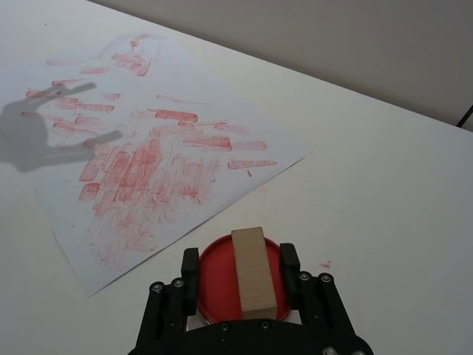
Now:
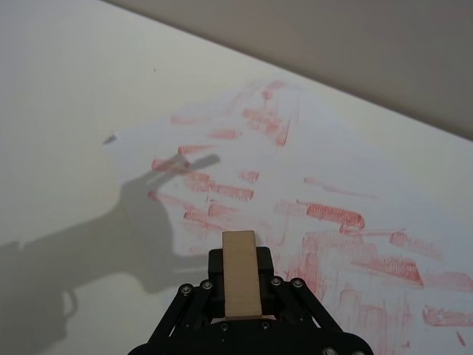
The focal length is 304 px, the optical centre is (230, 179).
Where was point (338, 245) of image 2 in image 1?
[175, 132]
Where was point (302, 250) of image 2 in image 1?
[147, 137]
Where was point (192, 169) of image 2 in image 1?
[63, 95]
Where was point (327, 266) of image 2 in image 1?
[165, 144]
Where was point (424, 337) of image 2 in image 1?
[226, 176]
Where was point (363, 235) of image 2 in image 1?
[195, 125]
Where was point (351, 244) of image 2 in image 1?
[185, 131]
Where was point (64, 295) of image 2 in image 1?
out of view
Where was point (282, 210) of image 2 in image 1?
[136, 115]
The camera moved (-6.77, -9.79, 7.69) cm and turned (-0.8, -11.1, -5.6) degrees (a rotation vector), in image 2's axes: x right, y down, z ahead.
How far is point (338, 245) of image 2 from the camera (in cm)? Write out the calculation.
Match in image 1: (175, 132)
Lens distortion: small
With the camera's turn undone = (175, 132) rotated by (0.8, 11.1, 5.6) degrees = (239, 126)
Disparity in y = 126 - 245 = -119 px
Pixels from centre = 126 - 179 = -53 px
Depth = (focal length * move down - pixels from centre * move ahead) / disparity = (304 * (-9.79) - (-53) * 7.69) / (-119) = (-2976.16 - (-407.57)) / (-119) = -2568.59 / (-119) = 21.6 cm
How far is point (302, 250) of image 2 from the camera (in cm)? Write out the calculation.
Match in image 1: (147, 137)
Lens distortion: small
With the camera's turn undone = (147, 137) rotated by (0.8, 11.1, 5.6) degrees = (212, 129)
Disparity in y = 129 - 250 = -121 px
Pixels from centre = 129 - 179 = -50 px
Depth = (focal length * move down - pixels from centre * move ahead) / disparity = (304 * (-9.79) - (-50) * 7.69) / (-121) = (-2976.16 - (-384.5)) / (-121) = -2591.66 / (-121) = 21.4 cm
